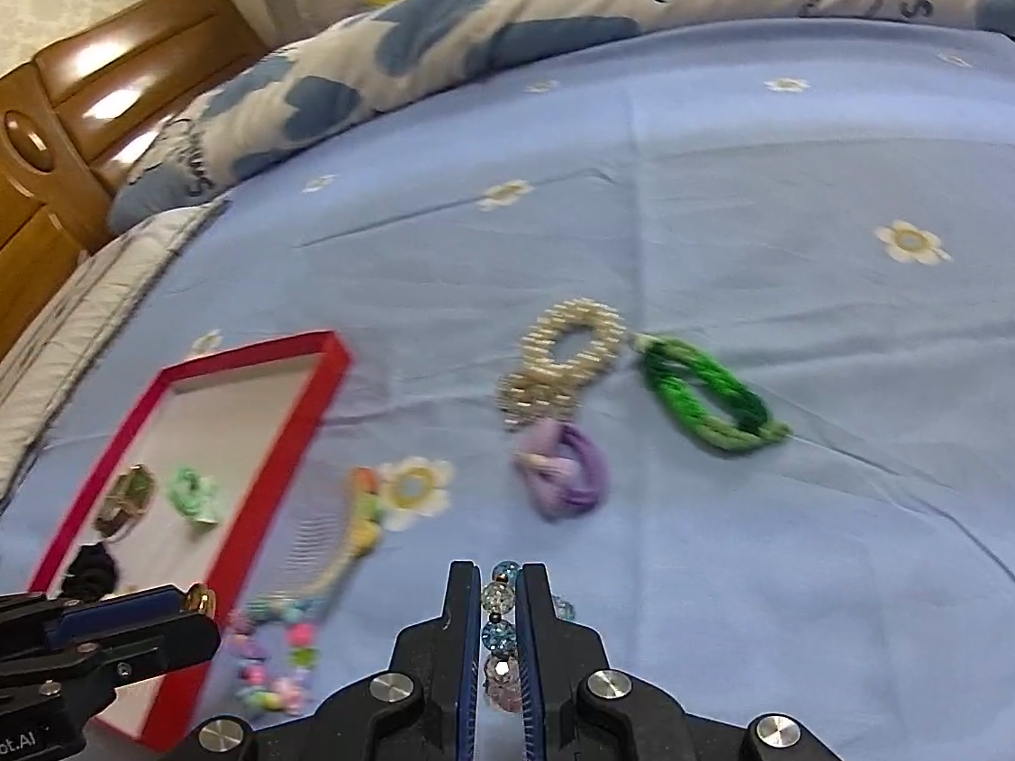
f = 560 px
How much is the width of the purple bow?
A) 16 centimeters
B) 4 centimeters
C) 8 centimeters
B)

